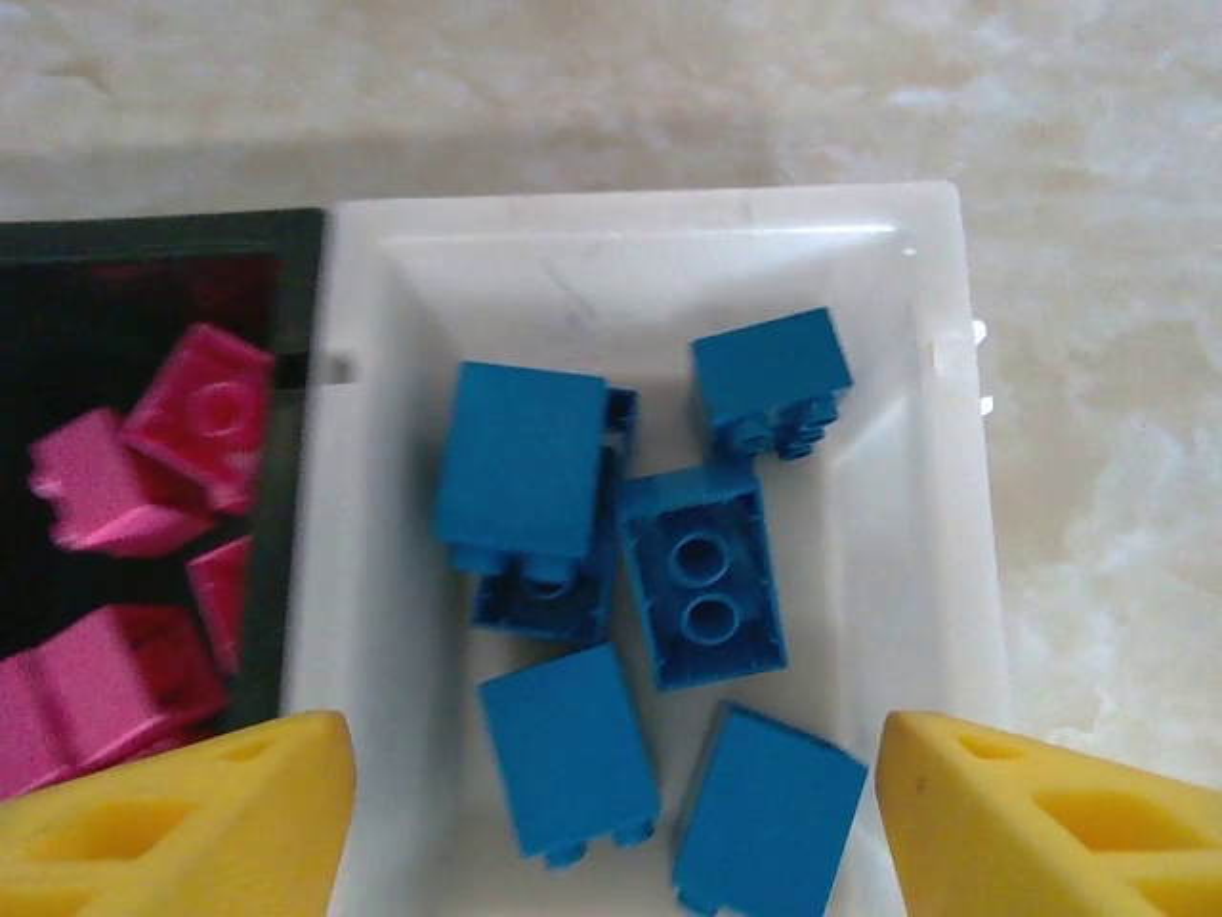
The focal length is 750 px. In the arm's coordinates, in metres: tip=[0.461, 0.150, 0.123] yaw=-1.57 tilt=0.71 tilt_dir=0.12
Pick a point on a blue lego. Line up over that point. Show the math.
Blue lego: pixel (770, 810)
Where the gripper would land: (657, 704)
Error right in the image ≈ 0.026 m
Error up in the image ≈ -0.021 m
Image right, in the arm's axes = (cos(yaw), sin(yaw)) = (cos(-1.57), sin(-1.57)) = (0.001, -1.000)
Image up, in the arm's axes = (-sin(yaw), cos(yaw)) = (1.000, 0.001)
Move = error right × image right + error up × image up = 0.026 × (0.001, -1.000) + (-0.021) × (1.000, 0.001) = (-0.021, -0.026) m
Target = tip + move = (0.461, 0.150) + (-0.021, -0.026) = (0.440, 0.124) m
Length of the move = √((-0.021)² + (-0.026)²) = 0.033 m
Lined up already (within 0.02 m)? 0.033 ≥ 0.02, so no
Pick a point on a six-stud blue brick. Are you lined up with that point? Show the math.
Six-stud blue brick: pixel (524, 447)
Where the gripper would land: (657, 704)
Error right in the image ≈ -0.023 m
Error up in the image ≈ 0.053 m
Image right, in the arm's axes = (cos(yaw), sin(yaw)) = (cos(-1.57), sin(-1.57)) = (0.001, -1.000)
Image up, in the arm's axes = (-sin(yaw), cos(yaw)) = (1.000, 0.001)
Move = error right × image right + error up × image up = -0.023 × (0.001, -1.000) + 0.053 × (1.000, 0.001) = (0.053, 0.023) m
Target = tip + move = (0.461, 0.150) + (0.053, 0.023) = (0.514, 0.173) m
Length of the move = √(0.053² + 0.023²) = 0.058 m
Lined up (within 0.02 m)? 0.058 ≥ 0.02, so no
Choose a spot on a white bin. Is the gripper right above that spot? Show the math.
White bin: pixel (600, 285)
Where the gripper would land: (657, 704)
Error right in the image ≈ -0.007 m
Error up in the image ≈ 0.087 m
Image right, in the arm's axes = (cos(yaw), sin(yaw)) = (cos(-1.57), sin(-1.57)) = (0.001, -1.000)
Image up, in the arm's axes = (-sin(yaw), cos(yaw)) = (1.000, 0.001)
Move = error right × image right + error up × image up = -0.007 × (0.001, -1.000) + 0.087 × (1.000, 0.001) = (0.087, 0.007) m
Target = tip + move = (0.461, 0.150) + (0.087, 0.007) = (0.548, 0.157) m
Length of the move = √(0.087² + 0.007²) = 0.087 m
Lined up (within 0.02 m)? 0.087 ≥ 0.02, so no
